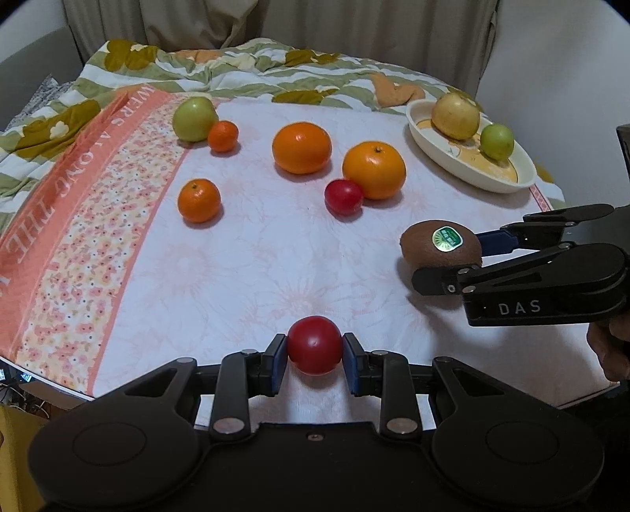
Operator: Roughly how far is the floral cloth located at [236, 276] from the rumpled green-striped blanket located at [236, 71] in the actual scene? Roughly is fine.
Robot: 88 cm.
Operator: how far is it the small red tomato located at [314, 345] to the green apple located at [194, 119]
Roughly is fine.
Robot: 28 cm.
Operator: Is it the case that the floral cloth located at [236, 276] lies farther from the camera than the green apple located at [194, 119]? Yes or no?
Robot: No.
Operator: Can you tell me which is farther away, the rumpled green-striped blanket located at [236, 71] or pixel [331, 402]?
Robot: The rumpled green-striped blanket located at [236, 71].
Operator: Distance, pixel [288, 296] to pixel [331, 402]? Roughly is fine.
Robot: 8 cm.
